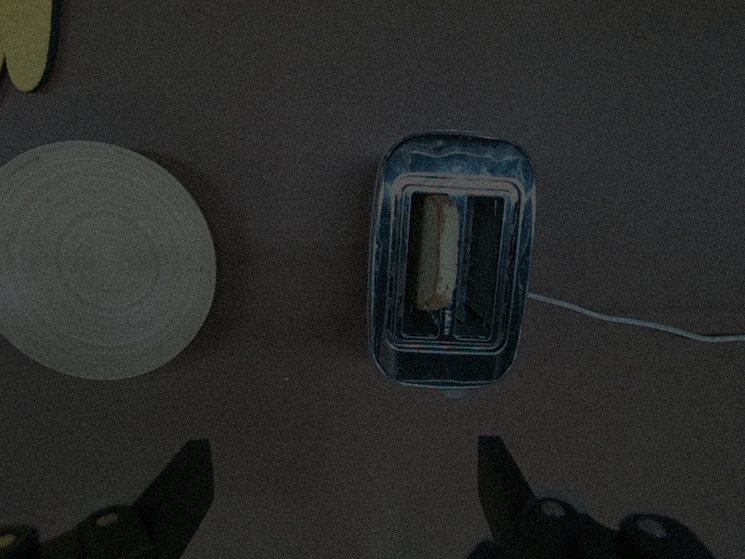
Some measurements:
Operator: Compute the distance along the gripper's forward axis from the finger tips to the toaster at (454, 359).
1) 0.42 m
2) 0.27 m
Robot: 2)
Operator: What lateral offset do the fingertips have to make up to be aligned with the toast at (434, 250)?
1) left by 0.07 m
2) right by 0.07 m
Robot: 2)
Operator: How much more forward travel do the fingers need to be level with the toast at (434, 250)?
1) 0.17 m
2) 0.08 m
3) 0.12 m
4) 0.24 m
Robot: 4)
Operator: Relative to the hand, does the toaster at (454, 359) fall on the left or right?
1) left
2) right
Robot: 2)
